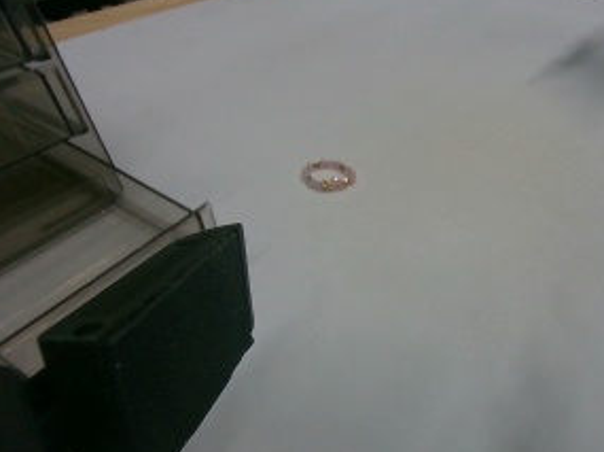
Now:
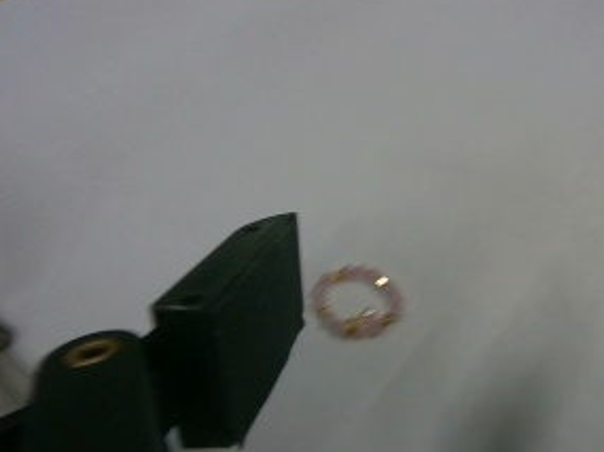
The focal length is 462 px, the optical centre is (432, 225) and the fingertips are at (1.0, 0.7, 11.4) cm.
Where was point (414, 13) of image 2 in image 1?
[363, 42]
